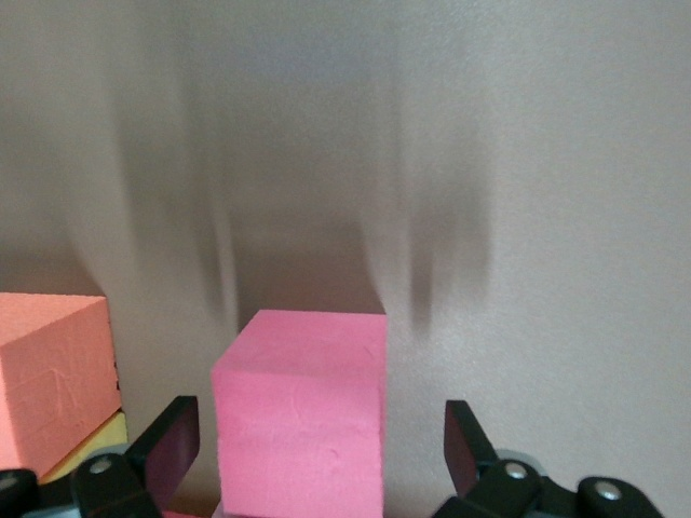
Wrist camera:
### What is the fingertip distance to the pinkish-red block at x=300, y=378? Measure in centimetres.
Around 3.8 cm to the pinkish-red block at x=300, y=378.

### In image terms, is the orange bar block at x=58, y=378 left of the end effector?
Yes.

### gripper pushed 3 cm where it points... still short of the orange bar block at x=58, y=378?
No.

